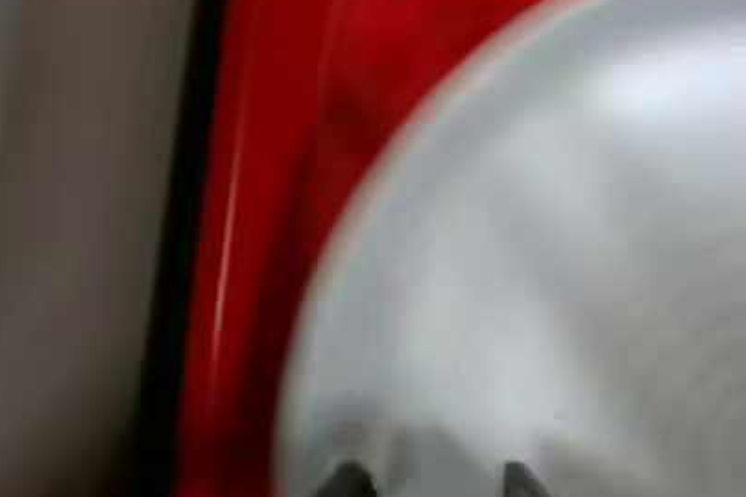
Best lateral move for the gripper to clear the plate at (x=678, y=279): left.
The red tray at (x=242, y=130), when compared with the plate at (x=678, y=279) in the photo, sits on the left.
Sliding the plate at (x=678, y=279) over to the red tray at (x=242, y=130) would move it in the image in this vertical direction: up.
